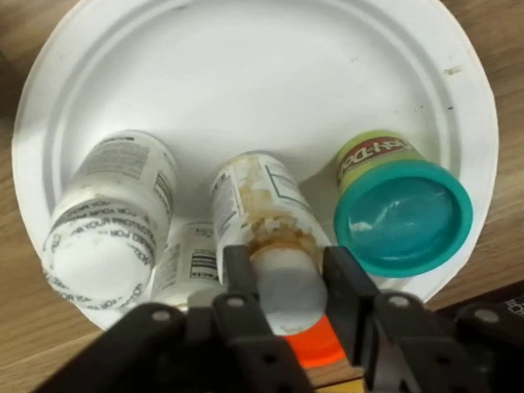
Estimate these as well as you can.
the white-capped bottle located at x=107, y=239 depth value: 17.7 cm
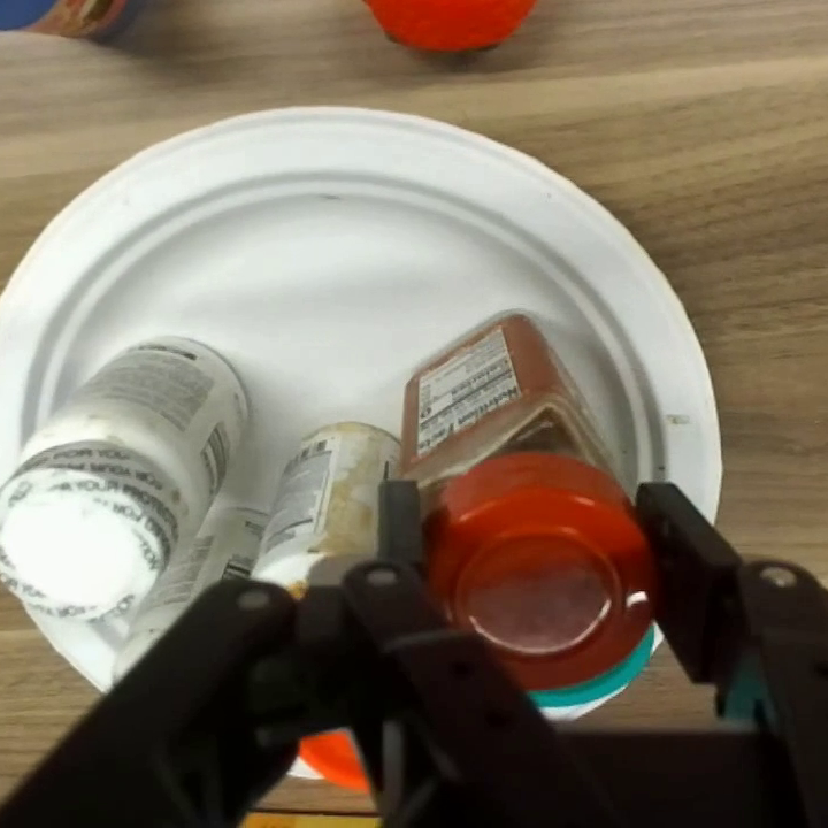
the white plate depth value: 23.3 cm
